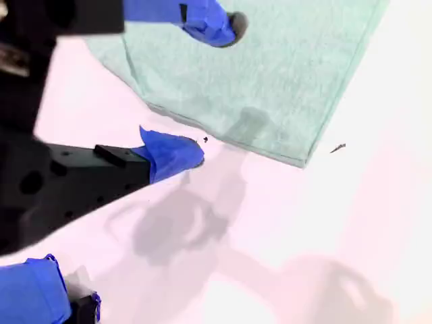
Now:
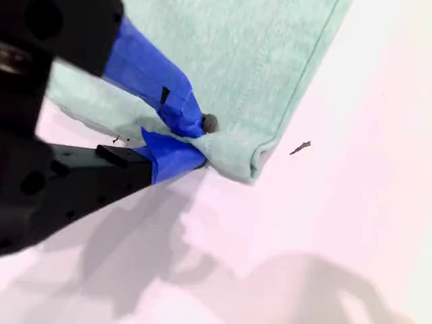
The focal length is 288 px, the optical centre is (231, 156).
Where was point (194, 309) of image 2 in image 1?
[254, 261]
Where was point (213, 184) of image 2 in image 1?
[264, 169]
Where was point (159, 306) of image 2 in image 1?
[227, 259]
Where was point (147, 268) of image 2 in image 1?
[216, 232]
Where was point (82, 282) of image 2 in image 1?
[168, 240]
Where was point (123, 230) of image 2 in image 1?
[196, 203]
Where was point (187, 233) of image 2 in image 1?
[245, 206]
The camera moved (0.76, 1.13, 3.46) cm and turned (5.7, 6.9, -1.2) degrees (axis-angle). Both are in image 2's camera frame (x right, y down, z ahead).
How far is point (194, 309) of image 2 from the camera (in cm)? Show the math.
Same point in image 1: (254, 261)
Lens distortion: too large to triangulate
Depth ≈ 12.7 cm
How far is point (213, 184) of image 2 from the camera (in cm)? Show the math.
Same point in image 1: (264, 169)
Lens distortion: small
Corrected for the turn = (264, 169) rotated by (-5.7, -6.9, 1.2) degrees = (229, 198)
Shift in x = 229 - 213 = 16 px
Pixels from centre = 229 - 231 = -2 px
Depth = (focal length * move right - pixels from centre * move ahead) / shift = (288 * 0.76 - (-2) * 3.46) / 16 = (218.88 - (-6.92)) / 16 = 225.8 / 16 = 14.1 cm
